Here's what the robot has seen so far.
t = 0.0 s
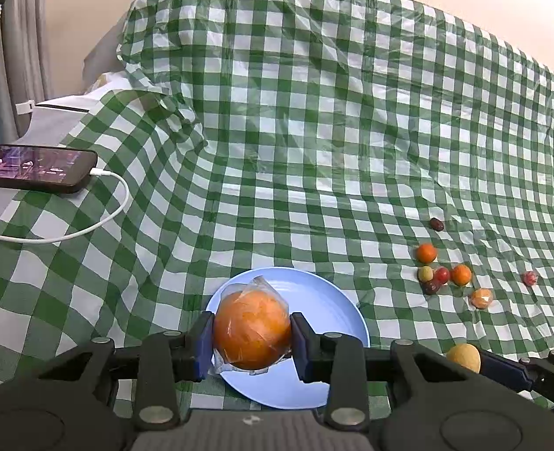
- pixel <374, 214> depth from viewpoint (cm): 61
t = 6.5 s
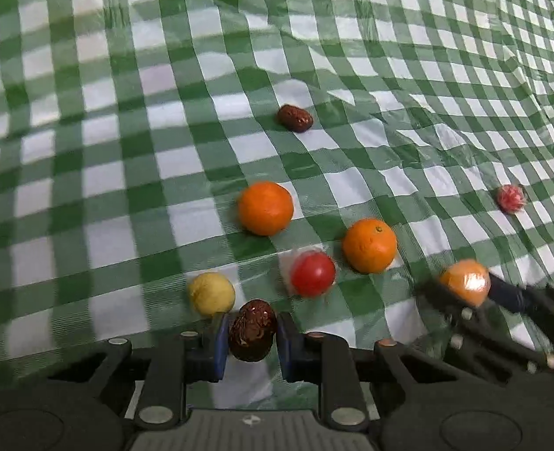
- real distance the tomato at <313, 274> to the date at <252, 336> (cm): 7
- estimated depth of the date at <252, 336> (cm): 13
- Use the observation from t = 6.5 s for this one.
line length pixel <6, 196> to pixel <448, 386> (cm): 30
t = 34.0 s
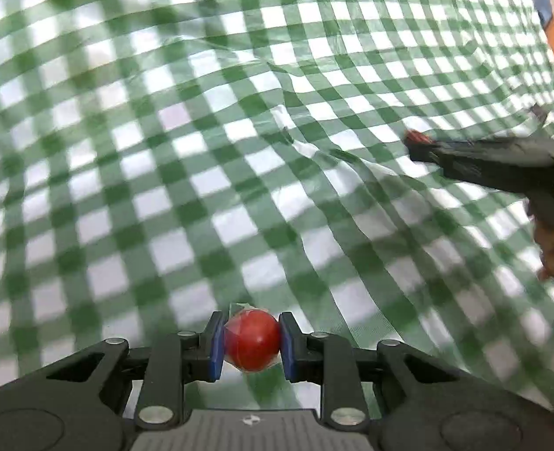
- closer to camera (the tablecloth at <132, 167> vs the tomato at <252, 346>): tomato
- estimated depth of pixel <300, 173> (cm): 33
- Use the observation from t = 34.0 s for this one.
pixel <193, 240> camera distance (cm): 28
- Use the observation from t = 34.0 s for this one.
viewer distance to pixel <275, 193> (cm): 32
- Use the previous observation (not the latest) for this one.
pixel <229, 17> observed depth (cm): 30
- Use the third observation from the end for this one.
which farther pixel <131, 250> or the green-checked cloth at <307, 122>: green-checked cloth at <307, 122>
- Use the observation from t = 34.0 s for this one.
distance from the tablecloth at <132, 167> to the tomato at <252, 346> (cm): 27
